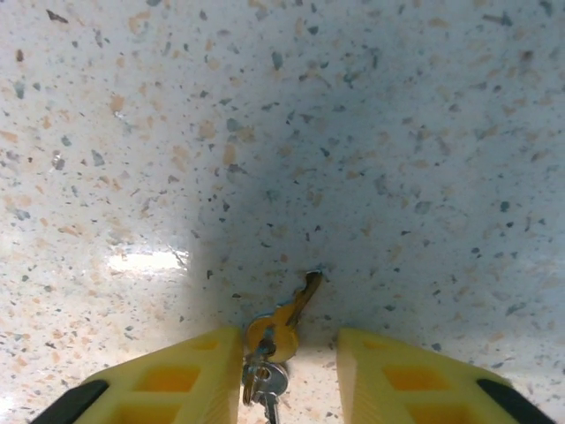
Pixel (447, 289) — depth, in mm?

~83 mm

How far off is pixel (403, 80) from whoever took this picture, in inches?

~2.7 in

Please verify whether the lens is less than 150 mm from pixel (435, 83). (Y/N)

Y

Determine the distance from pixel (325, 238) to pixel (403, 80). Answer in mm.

~37 mm

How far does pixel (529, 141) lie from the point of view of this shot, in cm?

~7.0 cm

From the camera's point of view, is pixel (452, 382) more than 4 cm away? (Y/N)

Y

